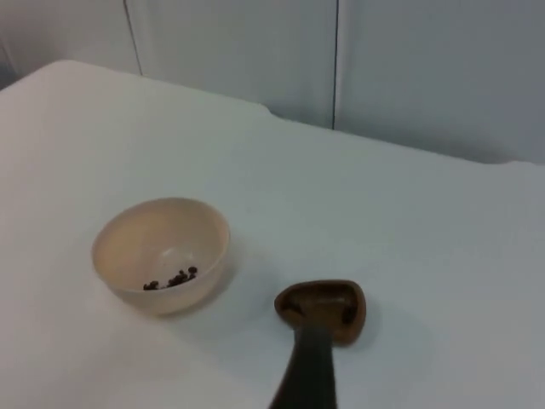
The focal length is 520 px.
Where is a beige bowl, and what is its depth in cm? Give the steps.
Position in the image: (159, 238)
Edge pixels: (119, 297), (210, 206)
Apparent size = sqrt((210 - 119)^2 + (297 - 206)^2) = 129 px
Real size ≈ 14.3 cm
Depth = focal length * real size / apparent size = 520 * 14.3 / 129 = 57.6 cm
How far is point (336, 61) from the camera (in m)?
0.784
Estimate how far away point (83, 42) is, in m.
1.025
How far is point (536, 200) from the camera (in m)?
0.680
